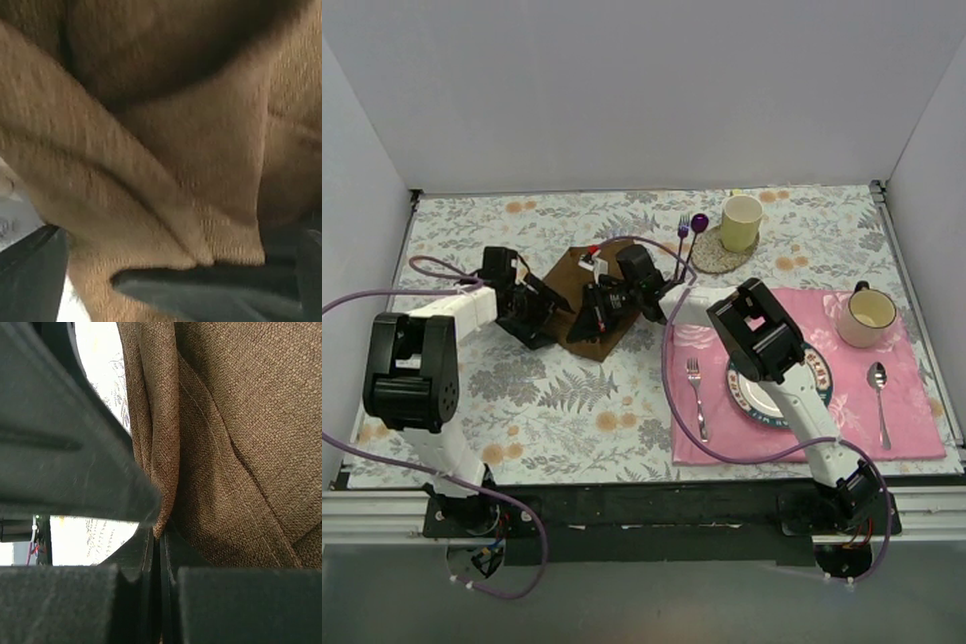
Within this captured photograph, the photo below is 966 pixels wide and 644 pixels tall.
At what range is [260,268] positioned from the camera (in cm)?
15.8

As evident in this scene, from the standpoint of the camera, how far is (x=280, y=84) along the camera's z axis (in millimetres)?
162

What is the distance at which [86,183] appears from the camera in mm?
106

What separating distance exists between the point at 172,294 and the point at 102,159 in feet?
0.245

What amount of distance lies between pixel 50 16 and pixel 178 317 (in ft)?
0.361

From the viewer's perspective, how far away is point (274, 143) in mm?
179

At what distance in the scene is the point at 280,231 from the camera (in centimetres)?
16.6

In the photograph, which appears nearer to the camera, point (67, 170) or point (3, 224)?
point (67, 170)

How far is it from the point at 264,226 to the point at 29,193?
98 mm

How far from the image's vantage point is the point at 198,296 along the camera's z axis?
0.162m

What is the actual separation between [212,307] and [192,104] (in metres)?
0.085

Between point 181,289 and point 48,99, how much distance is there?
0.089 m

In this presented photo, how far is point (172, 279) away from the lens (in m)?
0.158

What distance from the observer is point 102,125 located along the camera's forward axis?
98mm

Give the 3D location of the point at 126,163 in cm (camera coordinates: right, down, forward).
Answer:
(-0.7, 0.1, 10.6)

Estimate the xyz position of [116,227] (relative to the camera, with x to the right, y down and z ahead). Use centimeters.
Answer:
(-1.0, 1.6, 12.6)

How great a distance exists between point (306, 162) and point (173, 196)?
0.087 metres

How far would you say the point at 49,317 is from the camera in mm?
133

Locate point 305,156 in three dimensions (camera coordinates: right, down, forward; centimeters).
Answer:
(5.2, -0.1, 19.1)
